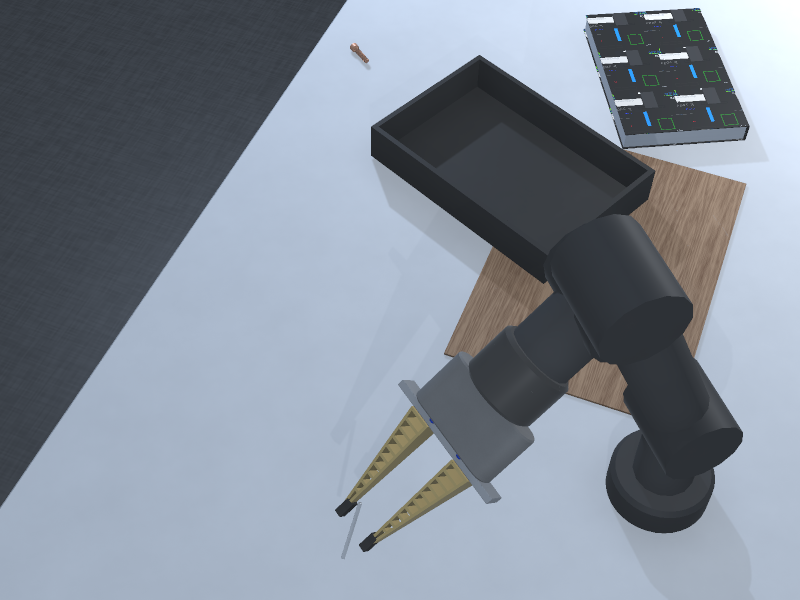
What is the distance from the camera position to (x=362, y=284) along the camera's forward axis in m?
1.26

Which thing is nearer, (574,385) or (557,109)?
(574,385)

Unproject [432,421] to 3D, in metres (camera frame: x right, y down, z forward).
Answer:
(0.024, 0.090, 0.934)

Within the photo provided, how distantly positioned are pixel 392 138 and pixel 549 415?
13.84 inches

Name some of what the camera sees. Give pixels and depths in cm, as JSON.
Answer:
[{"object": "tray", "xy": [508, 162], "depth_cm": 136.6}]

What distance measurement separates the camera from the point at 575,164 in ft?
4.48

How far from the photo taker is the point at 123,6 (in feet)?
8.65

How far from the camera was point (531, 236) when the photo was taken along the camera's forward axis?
130.0cm

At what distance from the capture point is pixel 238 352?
3.960ft

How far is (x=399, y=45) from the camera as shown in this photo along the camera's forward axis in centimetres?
149.1

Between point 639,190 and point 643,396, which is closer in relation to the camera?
point 643,396

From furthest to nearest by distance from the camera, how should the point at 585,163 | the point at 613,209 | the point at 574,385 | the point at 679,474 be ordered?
the point at 585,163
the point at 613,209
the point at 574,385
the point at 679,474

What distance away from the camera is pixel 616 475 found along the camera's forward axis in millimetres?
1091

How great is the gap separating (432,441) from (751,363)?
1.055ft

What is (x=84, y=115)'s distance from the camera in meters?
2.43

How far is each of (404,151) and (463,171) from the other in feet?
0.25

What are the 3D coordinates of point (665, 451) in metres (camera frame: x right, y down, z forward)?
(0.210, 0.120, 0.999)

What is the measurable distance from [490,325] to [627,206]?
206 mm
